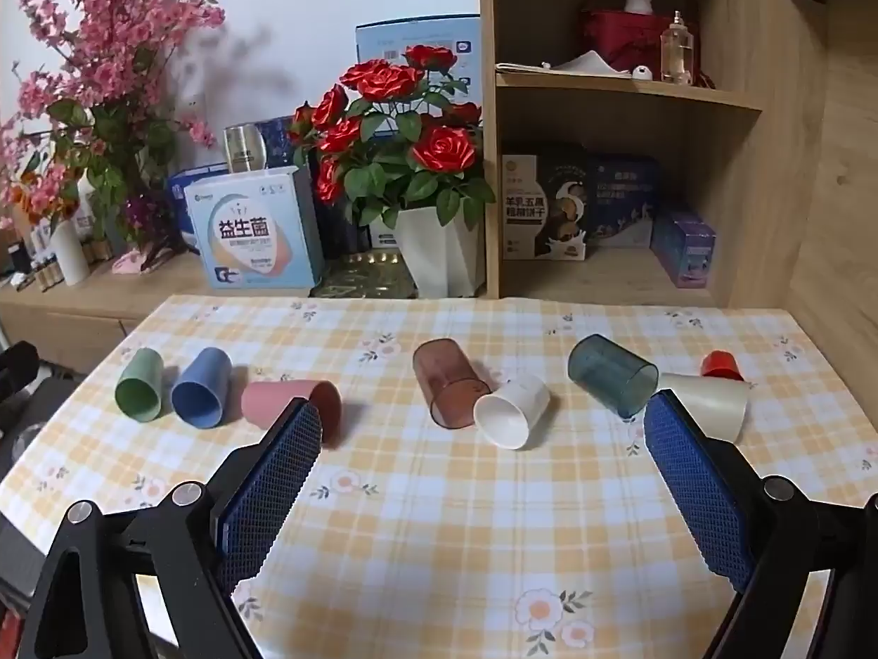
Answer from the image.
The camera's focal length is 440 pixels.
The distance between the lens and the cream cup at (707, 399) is 40.8 centimetres.
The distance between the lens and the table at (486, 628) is 26.3 centimetres.
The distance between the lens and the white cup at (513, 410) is 43.7 centimetres.
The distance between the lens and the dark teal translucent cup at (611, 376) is 45.6 centimetres.
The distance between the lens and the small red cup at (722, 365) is 45.8 centimetres.
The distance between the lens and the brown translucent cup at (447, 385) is 43.5 centimetres.
